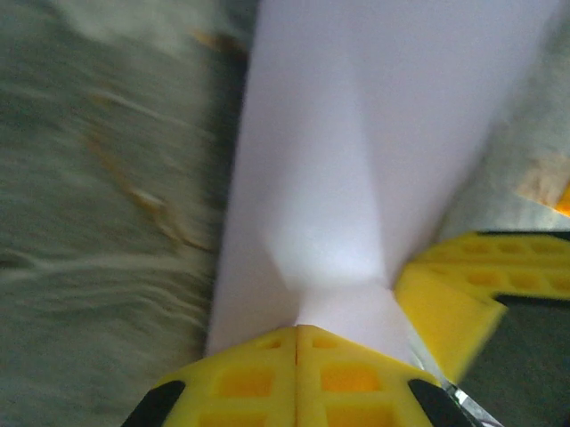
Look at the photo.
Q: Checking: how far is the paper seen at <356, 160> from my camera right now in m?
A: 0.082 m
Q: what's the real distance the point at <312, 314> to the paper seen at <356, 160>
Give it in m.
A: 0.050 m
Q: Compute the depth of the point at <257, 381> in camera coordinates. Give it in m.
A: 0.070 m
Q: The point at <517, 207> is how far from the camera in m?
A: 0.202 m
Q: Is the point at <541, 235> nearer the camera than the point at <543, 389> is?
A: No
